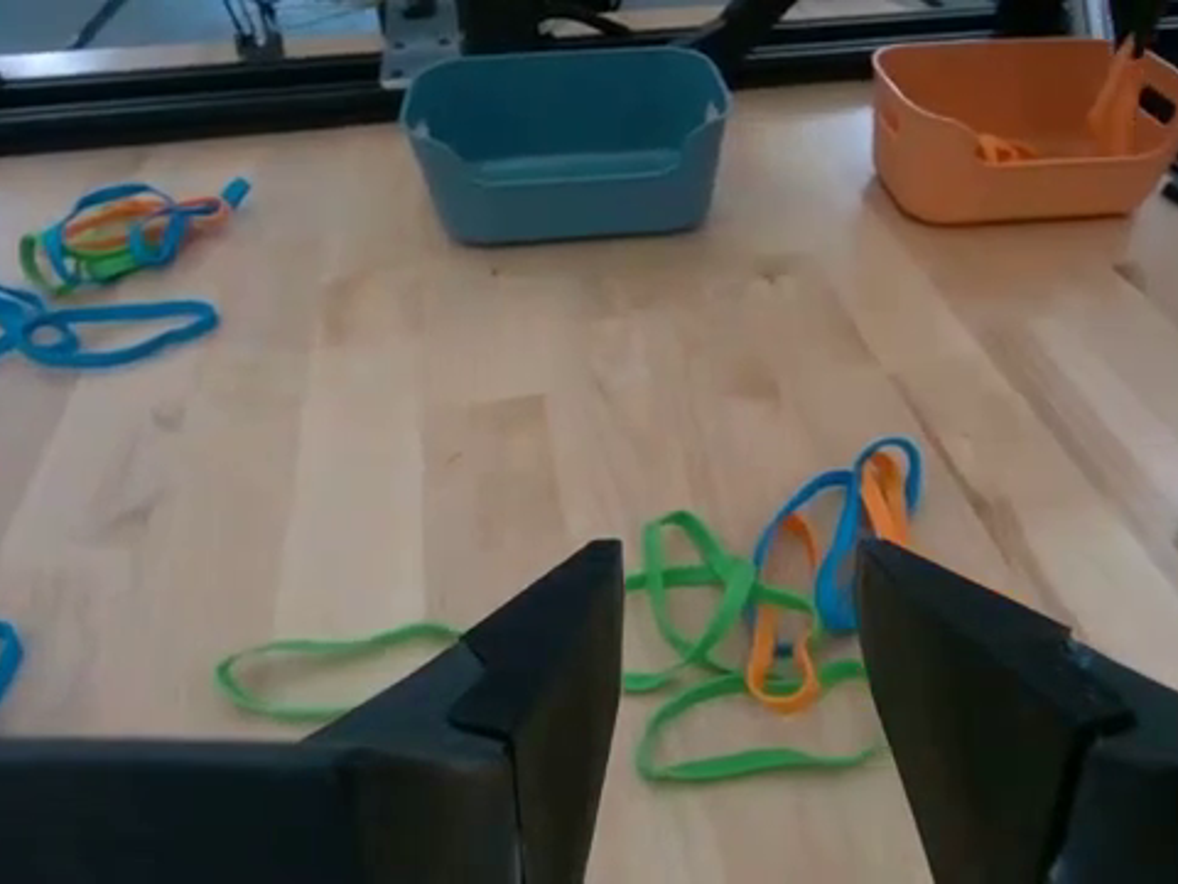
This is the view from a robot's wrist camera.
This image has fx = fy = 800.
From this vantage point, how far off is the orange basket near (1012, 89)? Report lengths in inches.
That's 17.6 in.

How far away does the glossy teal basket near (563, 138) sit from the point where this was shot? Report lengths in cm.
Around 44.1 cm.

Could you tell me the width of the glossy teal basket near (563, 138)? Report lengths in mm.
Just about 141 mm.

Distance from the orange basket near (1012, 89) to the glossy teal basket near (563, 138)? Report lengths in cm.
roughly 25.6 cm

